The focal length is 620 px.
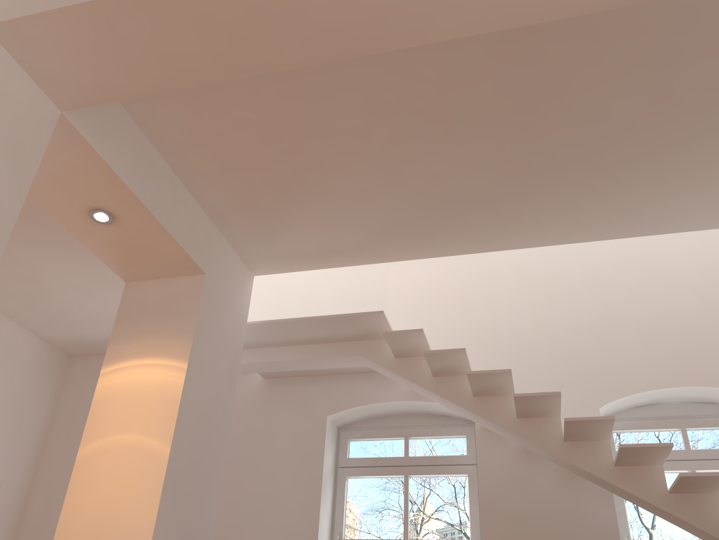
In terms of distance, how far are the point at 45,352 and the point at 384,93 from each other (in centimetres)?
482

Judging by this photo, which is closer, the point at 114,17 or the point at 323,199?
the point at 114,17

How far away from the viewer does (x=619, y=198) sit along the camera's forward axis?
400cm

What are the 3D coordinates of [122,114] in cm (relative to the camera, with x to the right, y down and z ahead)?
(-133, -87, 350)

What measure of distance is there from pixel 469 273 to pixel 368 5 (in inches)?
150

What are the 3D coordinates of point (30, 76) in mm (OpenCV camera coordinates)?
(-1495, -876, 2830)

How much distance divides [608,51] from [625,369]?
9.66ft

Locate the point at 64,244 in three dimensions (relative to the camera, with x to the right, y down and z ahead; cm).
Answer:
(-225, -20, 476)

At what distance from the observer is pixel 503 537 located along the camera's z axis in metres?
4.69

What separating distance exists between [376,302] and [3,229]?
12.7 ft

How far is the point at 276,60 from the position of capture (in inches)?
106

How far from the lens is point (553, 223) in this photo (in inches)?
167

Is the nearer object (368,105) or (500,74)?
(500,74)

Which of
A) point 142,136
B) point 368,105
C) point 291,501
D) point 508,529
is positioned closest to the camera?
point 368,105

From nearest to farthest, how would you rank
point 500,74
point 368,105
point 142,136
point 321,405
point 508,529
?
point 500,74, point 368,105, point 142,136, point 508,529, point 321,405

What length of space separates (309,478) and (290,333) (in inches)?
51.0

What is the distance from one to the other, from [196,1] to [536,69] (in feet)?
5.56

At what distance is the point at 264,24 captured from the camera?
2.53 meters

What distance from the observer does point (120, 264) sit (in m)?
4.20

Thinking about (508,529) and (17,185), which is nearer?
(17,185)

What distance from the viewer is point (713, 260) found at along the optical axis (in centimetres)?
539

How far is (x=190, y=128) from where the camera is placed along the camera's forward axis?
3.63m

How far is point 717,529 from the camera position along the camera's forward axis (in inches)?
149
